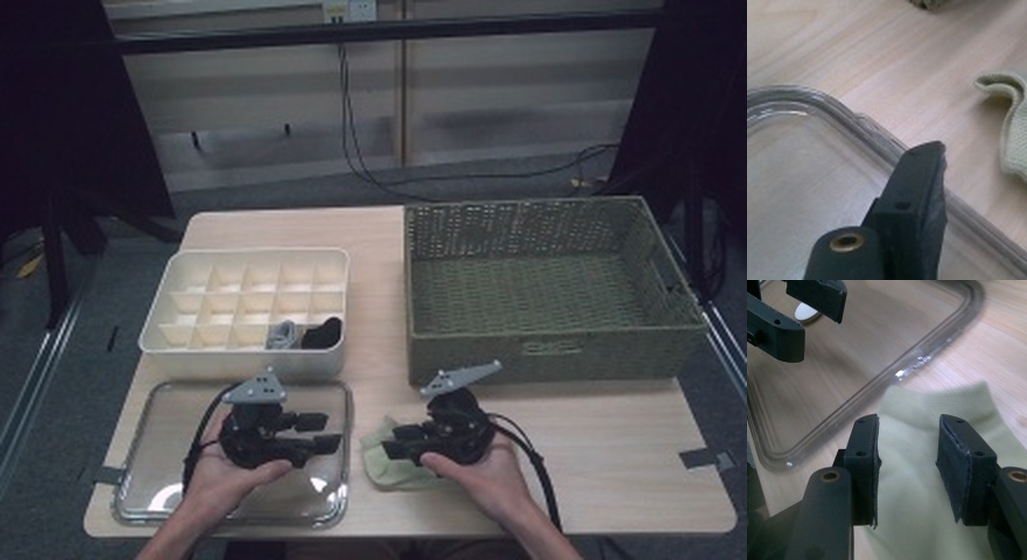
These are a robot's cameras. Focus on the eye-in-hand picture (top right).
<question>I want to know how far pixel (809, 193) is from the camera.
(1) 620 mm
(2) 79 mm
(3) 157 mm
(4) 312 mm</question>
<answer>(3)</answer>
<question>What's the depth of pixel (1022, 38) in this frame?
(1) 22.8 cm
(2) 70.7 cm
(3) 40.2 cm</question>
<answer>(1)</answer>
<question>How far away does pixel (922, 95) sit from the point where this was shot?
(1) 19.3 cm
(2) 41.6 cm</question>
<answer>(1)</answer>
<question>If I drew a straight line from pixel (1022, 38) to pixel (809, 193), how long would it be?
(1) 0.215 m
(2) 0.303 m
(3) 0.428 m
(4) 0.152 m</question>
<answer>(4)</answer>
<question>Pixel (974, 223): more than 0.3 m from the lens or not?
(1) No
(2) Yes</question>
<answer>(1)</answer>
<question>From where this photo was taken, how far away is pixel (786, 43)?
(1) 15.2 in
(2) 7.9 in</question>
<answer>(2)</answer>
